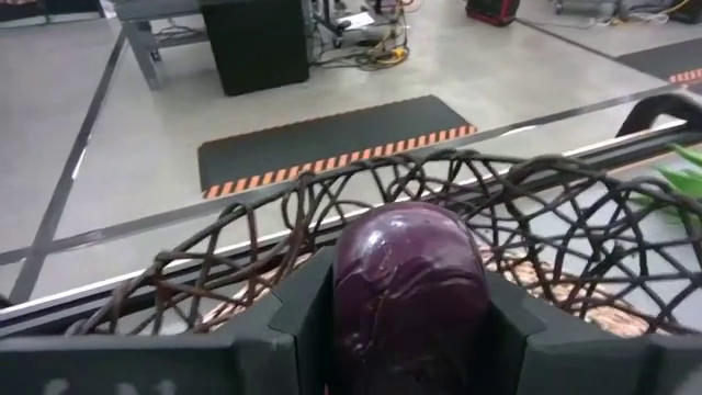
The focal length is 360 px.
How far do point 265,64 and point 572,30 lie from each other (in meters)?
2.634

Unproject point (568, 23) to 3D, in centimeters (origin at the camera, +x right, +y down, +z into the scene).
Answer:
(192.9, -159.3, 316.0)

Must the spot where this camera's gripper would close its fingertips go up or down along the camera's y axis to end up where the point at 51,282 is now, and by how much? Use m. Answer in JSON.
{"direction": "down", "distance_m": 0.276}

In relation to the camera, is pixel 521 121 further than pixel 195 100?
No

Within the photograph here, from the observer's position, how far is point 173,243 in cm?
139.6

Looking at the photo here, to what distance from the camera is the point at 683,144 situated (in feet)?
1.250

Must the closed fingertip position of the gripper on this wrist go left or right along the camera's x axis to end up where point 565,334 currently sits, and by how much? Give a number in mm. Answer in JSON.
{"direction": "right", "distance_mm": 31}

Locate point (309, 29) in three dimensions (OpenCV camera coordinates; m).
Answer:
(-0.314, -1.216, 2.505)

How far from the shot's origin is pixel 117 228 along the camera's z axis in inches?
57.78

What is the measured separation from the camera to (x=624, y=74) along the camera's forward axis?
2.395 meters

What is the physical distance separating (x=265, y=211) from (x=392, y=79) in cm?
143.4

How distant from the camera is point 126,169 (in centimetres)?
177.2

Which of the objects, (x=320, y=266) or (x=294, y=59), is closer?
(x=320, y=266)

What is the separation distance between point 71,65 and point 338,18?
2.184 metres

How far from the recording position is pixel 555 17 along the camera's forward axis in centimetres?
330.0

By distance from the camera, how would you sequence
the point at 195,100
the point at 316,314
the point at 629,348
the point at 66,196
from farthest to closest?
the point at 195,100 > the point at 66,196 > the point at 316,314 > the point at 629,348

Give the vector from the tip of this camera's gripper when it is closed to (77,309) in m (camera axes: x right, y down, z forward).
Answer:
(-0.198, 0.055, 0.129)

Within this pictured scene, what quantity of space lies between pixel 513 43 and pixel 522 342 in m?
3.331

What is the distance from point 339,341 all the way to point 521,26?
3749 millimetres

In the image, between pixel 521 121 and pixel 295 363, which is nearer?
pixel 295 363

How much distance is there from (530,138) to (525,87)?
0.631 meters

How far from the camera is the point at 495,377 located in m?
0.077

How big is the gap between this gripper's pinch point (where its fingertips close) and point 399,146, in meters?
1.778

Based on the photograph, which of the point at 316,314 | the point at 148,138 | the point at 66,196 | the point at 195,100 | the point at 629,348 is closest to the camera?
the point at 629,348

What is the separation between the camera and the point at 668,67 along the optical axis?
95.92 inches

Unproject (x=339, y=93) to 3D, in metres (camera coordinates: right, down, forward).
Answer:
(-0.096, -0.694, 2.304)

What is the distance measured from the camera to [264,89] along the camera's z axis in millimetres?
2399
